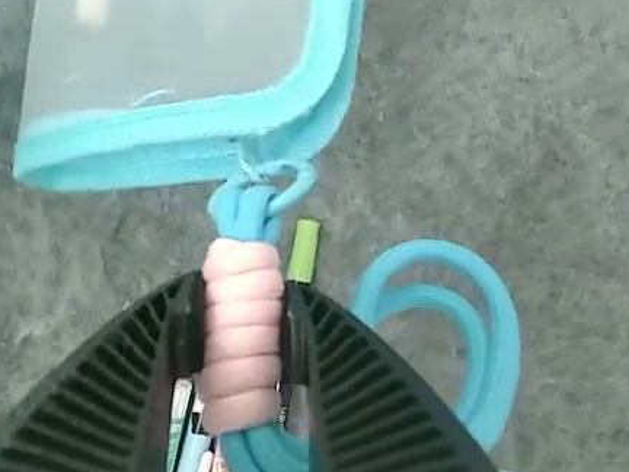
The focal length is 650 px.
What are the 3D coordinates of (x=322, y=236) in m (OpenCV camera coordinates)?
(0.003, 0.000, 0.278)

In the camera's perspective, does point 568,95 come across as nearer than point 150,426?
No

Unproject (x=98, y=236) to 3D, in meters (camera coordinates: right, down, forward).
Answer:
(-0.086, 0.000, 0.259)

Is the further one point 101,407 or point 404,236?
point 404,236

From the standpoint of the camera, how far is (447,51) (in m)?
0.29

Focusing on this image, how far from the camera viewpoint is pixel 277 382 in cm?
13.1

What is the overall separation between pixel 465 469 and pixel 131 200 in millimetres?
201

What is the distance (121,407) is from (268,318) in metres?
0.04

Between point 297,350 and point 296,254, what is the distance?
0.15 meters

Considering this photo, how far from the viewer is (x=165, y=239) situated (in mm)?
264

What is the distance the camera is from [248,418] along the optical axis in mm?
125

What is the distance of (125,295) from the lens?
26.2cm

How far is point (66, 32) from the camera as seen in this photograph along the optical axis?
0.805 feet

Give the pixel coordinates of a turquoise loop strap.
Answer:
(456,332)

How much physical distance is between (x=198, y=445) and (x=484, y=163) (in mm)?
167

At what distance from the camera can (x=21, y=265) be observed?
0.25 metres

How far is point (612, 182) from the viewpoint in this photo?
30.4cm

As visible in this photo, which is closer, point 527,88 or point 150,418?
point 150,418
